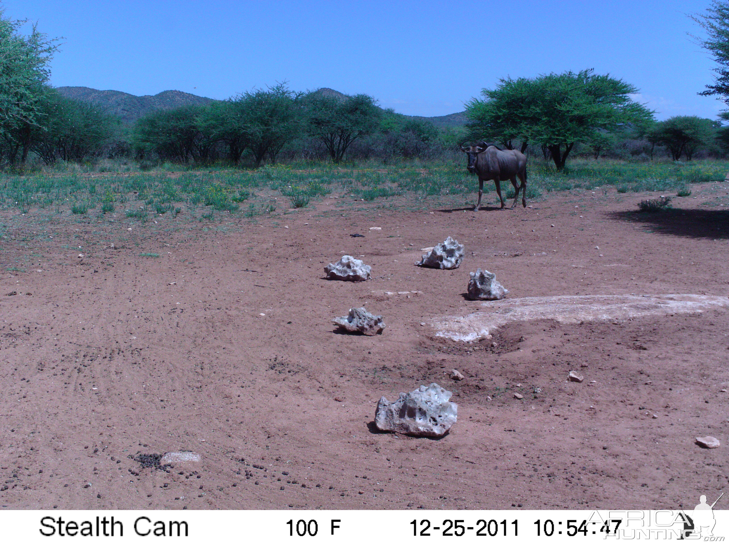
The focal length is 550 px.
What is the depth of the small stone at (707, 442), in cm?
316.2
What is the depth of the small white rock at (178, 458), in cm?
327.0
